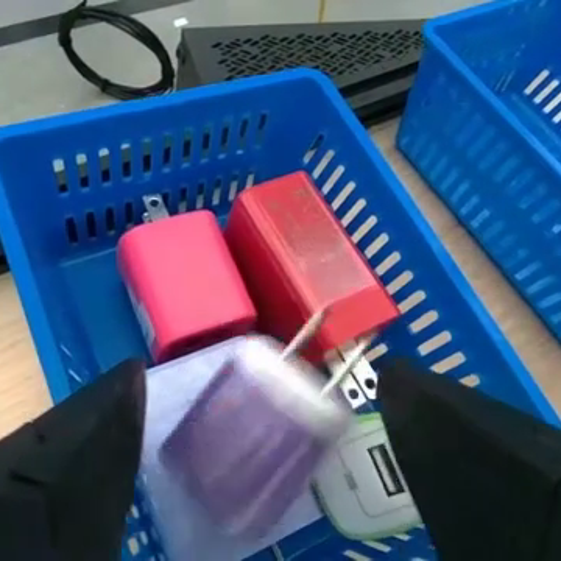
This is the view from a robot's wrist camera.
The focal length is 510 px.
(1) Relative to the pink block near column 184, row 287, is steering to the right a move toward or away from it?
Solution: away from
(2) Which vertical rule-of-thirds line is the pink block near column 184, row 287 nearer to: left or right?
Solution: left
